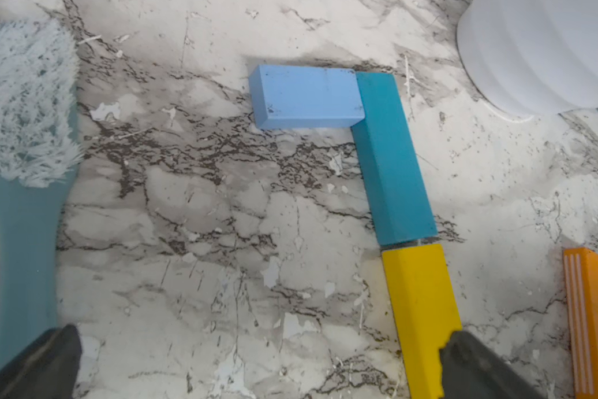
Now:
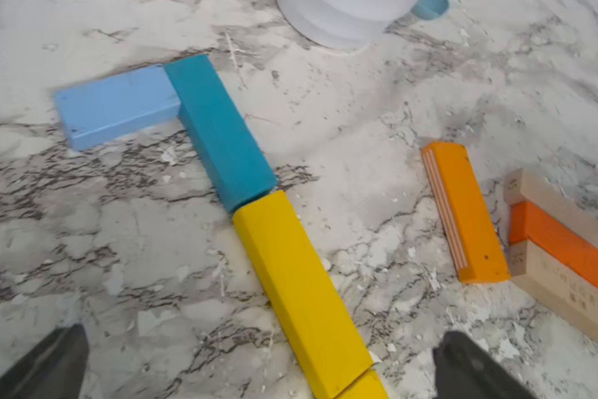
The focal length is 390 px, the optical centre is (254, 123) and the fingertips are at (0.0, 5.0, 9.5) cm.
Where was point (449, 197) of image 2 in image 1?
[588, 313]
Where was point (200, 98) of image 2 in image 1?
[381, 119]
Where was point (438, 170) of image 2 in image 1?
[582, 280]
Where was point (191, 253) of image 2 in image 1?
[340, 273]
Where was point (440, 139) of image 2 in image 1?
[583, 245]
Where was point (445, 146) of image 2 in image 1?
[594, 257]
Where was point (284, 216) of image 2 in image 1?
[439, 272]
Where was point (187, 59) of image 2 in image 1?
[372, 72]
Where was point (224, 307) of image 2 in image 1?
[359, 339]
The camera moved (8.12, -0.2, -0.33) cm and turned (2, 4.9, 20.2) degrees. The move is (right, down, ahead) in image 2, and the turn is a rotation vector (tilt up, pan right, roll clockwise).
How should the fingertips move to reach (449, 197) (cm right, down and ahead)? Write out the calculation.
Match in image 1: (588, 313)
Lens distortion: small
Corrected for the turn = (588, 313) rotated by (-2, -4.9, -20.2) degrees = (581, 201)
Disparity in x = 581 − 449 = 132 px
Pixels from centre = 581 − 254 = 327 px
Depth = (focal length × move right − pixels from centre × move ahead) ÷ disparity = (390 × 8.12 − 327 × (-0.33)) ÷ 132 = (3166.8 − (-107.91)) ÷ 132 = 3274.71 ÷ 132 = 24.8 cm
Right of the camera ≈ 12.4 cm
Down from the camera ≈ 4.4 cm
Offset = (right, down, depth) − fingertips = (12.4, 4.4, 24.8) − (0.0, 5.0, 9.5) = (12.4, -0.6, 15.3) cm
Between the fingers? no
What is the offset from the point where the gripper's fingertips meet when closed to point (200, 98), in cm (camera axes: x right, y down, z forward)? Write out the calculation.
Match in image 1: (381, 119)
Lens distortion: small
Corrected for the turn = (381, 119) rotated by (-2, -4.9, -20.2) degrees = (339, 95)
Disparity in x = 339 − 200 = 139 px
Pixels from centre = 339 − 254 = 85 px
Depth = (focal length × move right − pixels from centre × move ahead) ÷ disparity = (390 × 8.12 − 85 × (-0.33)) ÷ 139 = (3166.8 − (-28.05)) ÷ 139 = 3194.85 ÷ 139 = 23.0 cm
Right of the camera = (x − centre x) × depth ÷ focal length = (200 − 254) × 23.0 ÷ 390 = -3.2 cm
Down from the camera = (y − centre y) × depth ÷ focal length = (98 − 123) × 23.0 ÷ 390 = -1.5 cm
Offset = (right, down, depth) − fingertips = (-3.2, -1.5, 23.0) − (0.0, 5.0, 9.5) = (-3.2, -6.5, 13.5) cm
Between the fingers? no
